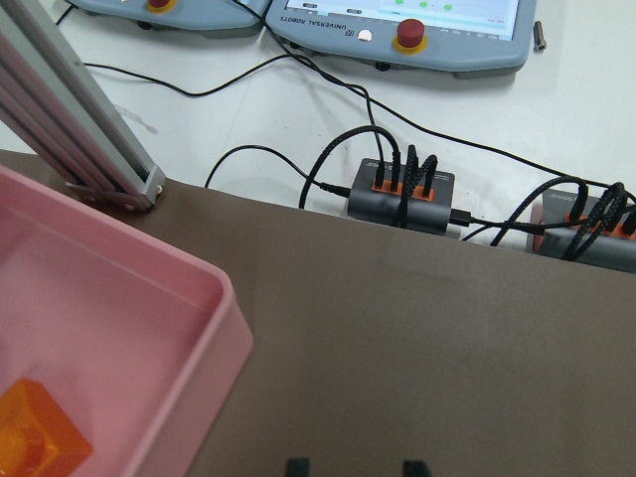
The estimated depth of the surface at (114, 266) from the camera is 13.3in.
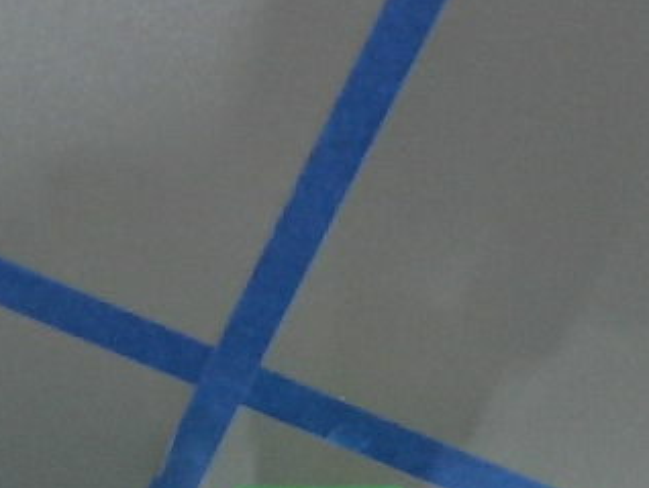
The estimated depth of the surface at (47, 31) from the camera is 6.9in.
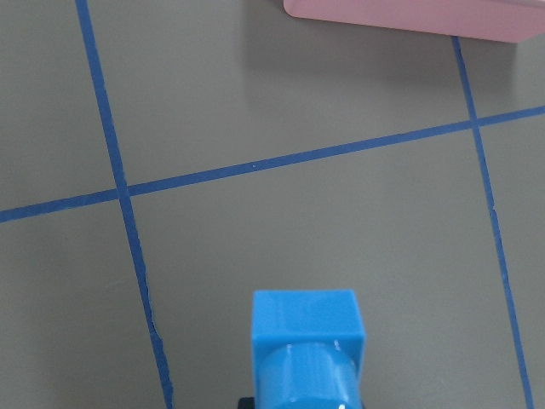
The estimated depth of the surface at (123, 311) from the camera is 14.5in.
